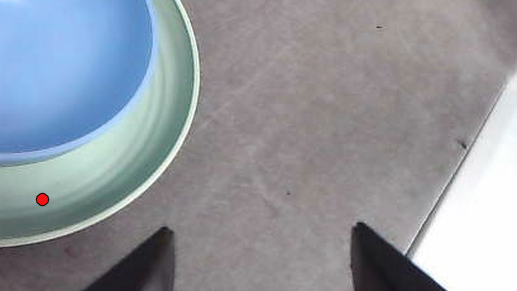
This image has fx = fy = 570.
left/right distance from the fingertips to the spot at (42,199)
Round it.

10 centimetres left

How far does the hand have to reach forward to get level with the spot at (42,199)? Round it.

13 centimetres

